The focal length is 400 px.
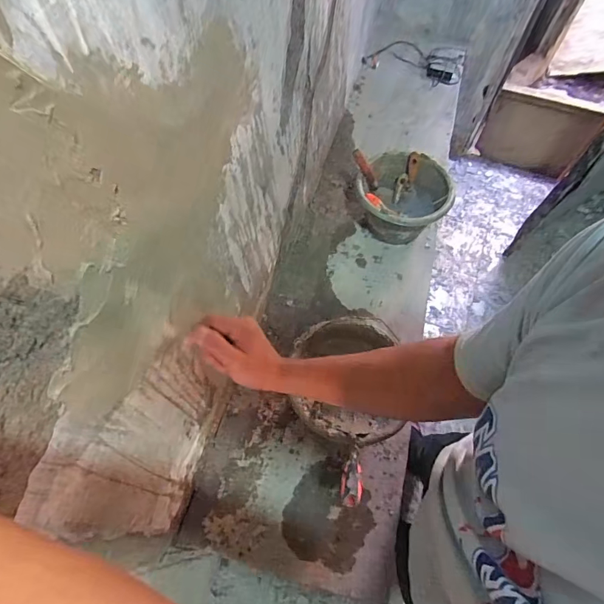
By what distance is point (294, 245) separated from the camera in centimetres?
114.4

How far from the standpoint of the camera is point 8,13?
25.5 centimetres

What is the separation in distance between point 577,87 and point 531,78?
10.22 inches

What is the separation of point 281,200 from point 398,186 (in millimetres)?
380

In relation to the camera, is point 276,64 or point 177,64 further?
point 276,64

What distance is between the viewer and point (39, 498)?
0.40 metres

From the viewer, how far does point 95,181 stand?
0.37 m

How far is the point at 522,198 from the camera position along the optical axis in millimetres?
1937

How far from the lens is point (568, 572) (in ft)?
0.69

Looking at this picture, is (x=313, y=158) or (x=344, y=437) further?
(x=313, y=158)

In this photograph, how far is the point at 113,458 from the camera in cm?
52.5

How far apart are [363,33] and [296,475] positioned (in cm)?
151.6

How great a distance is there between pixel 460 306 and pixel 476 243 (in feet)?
1.16

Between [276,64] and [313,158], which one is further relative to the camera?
[313,158]

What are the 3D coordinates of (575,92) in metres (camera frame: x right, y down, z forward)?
(1.534, -1.177, 2.236)

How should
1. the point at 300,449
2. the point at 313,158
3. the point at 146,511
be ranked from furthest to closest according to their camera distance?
the point at 313,158 → the point at 300,449 → the point at 146,511

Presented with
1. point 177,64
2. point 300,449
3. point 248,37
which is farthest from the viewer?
point 300,449

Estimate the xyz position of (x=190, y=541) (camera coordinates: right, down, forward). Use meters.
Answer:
(-0.215, 0.460, 0.768)

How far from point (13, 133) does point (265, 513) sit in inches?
30.64

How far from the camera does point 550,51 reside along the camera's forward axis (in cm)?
216.0

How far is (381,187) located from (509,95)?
1117 millimetres

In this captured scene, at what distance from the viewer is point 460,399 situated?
45.6 cm

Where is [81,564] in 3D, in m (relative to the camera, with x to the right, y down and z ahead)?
(-0.104, 0.124, 0.188)
